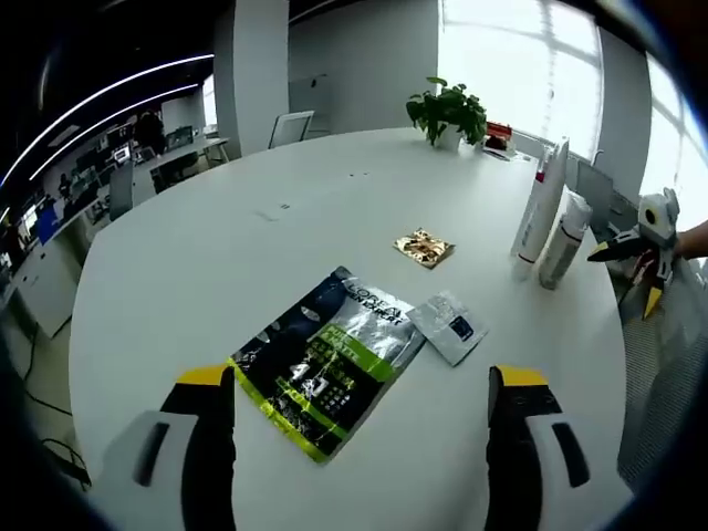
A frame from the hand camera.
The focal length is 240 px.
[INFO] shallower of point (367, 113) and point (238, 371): point (238, 371)
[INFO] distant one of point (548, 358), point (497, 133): point (497, 133)
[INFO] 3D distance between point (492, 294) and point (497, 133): 5.2 feet
